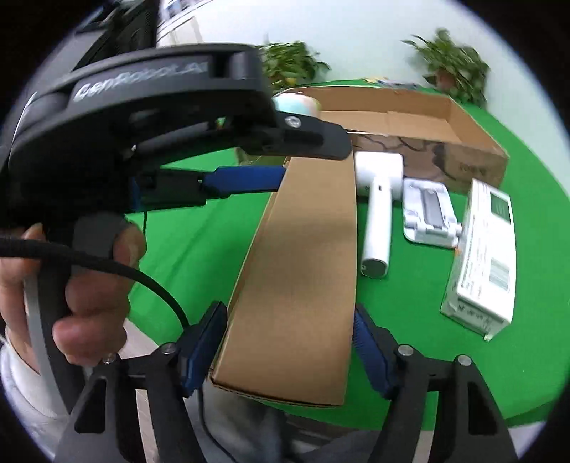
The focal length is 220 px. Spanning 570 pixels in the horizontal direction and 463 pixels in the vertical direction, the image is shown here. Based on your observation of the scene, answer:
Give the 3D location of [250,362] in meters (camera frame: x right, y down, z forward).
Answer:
(-0.017, 0.057, 0.090)

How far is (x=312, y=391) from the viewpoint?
0.083 m

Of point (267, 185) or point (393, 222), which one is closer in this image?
point (267, 185)

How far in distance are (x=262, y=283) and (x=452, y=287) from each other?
0.153m

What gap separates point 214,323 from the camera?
0.301 ft

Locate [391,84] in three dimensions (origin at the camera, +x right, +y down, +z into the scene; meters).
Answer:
(0.518, -0.781, 0.798)

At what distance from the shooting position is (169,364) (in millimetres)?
63

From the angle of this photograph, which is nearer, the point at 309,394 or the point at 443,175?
the point at 309,394

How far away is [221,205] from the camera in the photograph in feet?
1.045

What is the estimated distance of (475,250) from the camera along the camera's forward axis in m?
0.141

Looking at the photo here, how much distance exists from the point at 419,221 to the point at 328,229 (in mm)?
127

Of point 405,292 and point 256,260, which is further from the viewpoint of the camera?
point 405,292

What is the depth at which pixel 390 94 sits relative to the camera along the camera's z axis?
43.9 centimetres

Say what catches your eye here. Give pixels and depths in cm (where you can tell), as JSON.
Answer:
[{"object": "white case", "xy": [428, 217], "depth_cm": 19.8}, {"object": "green table", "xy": [200, 249], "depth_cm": 26.4}, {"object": "long narrow cardboard box", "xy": [299, 278], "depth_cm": 12.0}, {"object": "white hair dryer", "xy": [378, 221], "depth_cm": 19.7}, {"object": "white-green carton", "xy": [485, 256]}]

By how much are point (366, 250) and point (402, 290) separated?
0.169ft

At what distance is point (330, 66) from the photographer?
1040mm

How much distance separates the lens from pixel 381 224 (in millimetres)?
194

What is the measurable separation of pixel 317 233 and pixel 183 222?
0.254 meters
